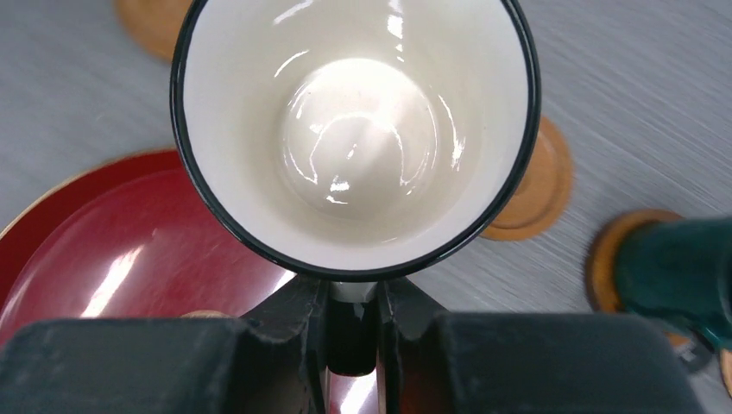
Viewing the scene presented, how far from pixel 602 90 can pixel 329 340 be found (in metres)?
0.330

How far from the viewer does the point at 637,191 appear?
30.8 centimetres

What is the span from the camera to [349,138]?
118 millimetres

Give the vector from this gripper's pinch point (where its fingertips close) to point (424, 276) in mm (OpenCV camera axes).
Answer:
(51, 32, 137)

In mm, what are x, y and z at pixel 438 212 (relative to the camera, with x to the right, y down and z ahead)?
(21, 0, 102)

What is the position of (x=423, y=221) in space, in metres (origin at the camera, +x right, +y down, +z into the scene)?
(0.017, 0.003, 0.102)

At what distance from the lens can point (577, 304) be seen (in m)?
0.295

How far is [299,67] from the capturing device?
0.370 feet

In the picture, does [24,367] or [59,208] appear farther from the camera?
[59,208]

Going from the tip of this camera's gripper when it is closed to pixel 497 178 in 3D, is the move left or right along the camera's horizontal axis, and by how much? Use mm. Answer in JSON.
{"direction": "right", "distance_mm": 37}

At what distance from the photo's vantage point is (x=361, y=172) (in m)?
0.119

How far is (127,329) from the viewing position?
0.033m

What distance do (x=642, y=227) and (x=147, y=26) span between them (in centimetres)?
41.0

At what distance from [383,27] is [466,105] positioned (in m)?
0.033

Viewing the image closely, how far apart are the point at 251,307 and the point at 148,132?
0.496 feet

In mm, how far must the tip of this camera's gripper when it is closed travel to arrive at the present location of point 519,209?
188

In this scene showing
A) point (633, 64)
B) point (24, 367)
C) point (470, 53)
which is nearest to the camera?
point (24, 367)

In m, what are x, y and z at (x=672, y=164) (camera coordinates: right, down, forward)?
(0.265, -0.040, 0.314)

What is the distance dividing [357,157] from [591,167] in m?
0.269

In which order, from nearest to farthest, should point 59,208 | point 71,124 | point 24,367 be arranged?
point 24,367 < point 59,208 < point 71,124

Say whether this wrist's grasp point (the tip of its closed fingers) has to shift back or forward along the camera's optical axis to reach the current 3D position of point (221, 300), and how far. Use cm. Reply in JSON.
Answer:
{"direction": "forward", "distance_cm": 11.8}

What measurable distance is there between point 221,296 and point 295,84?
20.0 cm

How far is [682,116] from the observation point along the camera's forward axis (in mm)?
319

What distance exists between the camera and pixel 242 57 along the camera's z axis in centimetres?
10.0

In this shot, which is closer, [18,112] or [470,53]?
[470,53]

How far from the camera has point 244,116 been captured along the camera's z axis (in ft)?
0.346

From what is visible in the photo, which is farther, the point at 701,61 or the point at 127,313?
the point at 701,61
